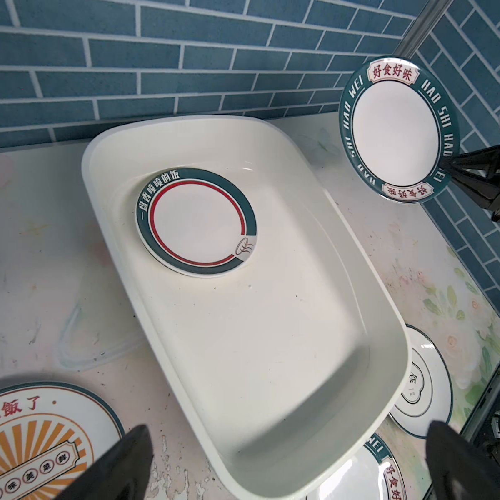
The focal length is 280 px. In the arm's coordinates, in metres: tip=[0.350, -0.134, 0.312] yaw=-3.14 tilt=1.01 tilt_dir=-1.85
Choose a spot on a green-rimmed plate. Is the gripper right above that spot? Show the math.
Green-rimmed plate: pixel (399, 131)
Where the gripper would land: (193, 435)
Error right in the picture ≈ 0.198 m
Error up in the picture ≈ 0.333 m
Picture right, in the arm's axes = (cos(yaw), sin(yaw)) = (cos(-3.14), sin(-3.14)) = (-1.000, -0.002)
Picture up, in the arm's axes = (-sin(yaw), cos(yaw)) = (0.002, -1.000)
Move = error right × picture right + error up × picture up = 0.198 × (-1.000, -0.002) + 0.333 × (0.002, -1.000) = (-0.197, -0.333) m
New position = tip + move = (0.350, -0.134) + (-0.197, -0.333) = (0.153, -0.467) m
Distance to move = √((-0.197)² + (-0.333)²) = 0.387 m
Lined up (within 0.02 m)? 0.387 ≥ 0.02, so no
